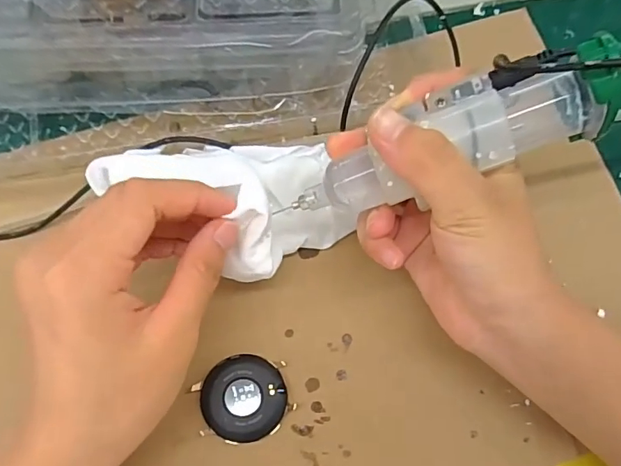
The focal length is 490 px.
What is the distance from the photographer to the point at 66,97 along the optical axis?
0.286 meters

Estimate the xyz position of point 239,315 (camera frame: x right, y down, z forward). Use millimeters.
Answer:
(-37, 46, 259)

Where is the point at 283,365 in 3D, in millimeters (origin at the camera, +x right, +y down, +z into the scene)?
(-14, 70, 247)

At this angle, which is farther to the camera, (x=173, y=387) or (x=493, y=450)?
(x=493, y=450)

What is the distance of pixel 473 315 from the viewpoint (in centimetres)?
20.9

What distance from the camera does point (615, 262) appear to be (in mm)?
278

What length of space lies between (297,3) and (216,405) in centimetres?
19.9

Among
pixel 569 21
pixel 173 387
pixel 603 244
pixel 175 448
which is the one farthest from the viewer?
pixel 569 21

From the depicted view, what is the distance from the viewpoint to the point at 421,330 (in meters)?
0.258

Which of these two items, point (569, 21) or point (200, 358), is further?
point (569, 21)

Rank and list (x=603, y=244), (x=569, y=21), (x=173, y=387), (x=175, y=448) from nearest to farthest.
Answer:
(x=173, y=387) → (x=175, y=448) → (x=603, y=244) → (x=569, y=21)

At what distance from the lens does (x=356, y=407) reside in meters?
0.245

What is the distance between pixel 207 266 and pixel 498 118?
0.425ft

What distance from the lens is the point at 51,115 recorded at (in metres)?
0.300

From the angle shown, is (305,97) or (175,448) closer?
(175,448)

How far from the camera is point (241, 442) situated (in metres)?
0.235

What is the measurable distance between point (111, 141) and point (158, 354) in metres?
0.158

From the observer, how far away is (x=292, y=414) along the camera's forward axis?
24.3cm

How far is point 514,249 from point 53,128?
0.260m

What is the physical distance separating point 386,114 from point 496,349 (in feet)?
0.374

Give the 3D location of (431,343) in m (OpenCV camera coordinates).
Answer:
(0.066, 0.061, 0.257)

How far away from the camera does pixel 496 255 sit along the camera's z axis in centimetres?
19.1

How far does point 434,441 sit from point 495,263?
0.108 m
